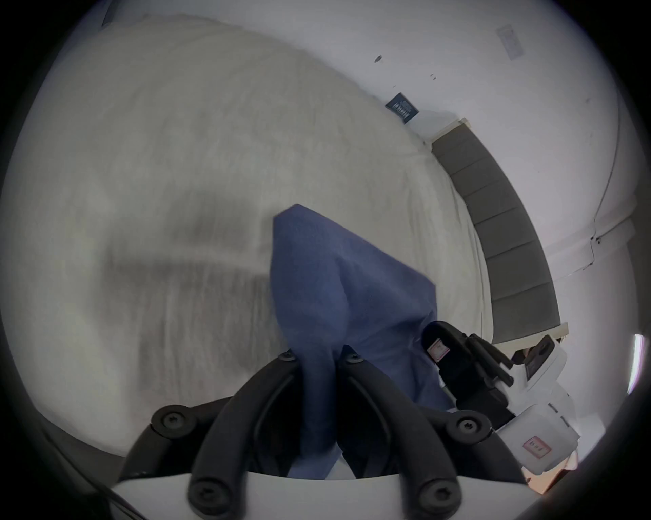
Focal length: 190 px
How much further from the lens than the spot at pixel (x=443, y=353) is the spot at pixel (x=358, y=172)?
Answer: 5.1in
Which is closer to where the photo was taken from, the spot at pixel (x=213, y=277) or the spot at pixel (x=390, y=152)?
Answer: the spot at pixel (x=213, y=277)
what is distance of the spot at pixel (x=199, y=164) to the camera
Answer: 5.1in
Would the spot at pixel (x=251, y=320) be more than 10in from the camera in this shot?
Answer: no
